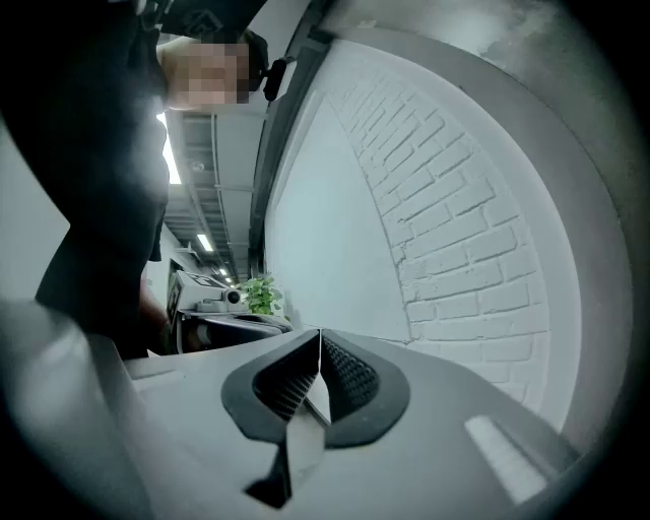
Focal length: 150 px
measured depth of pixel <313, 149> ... 102.5 centimetres
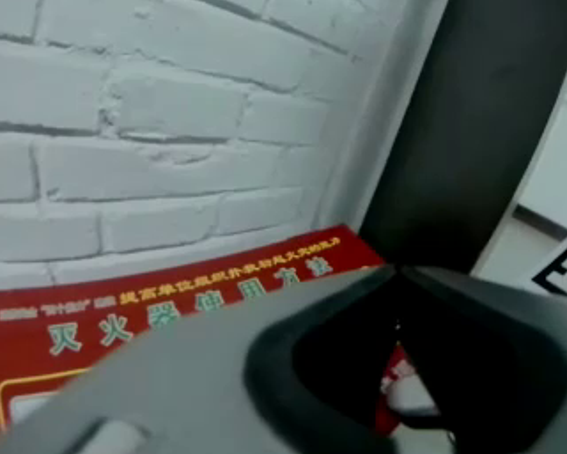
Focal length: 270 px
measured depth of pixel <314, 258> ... 28.2 centimetres
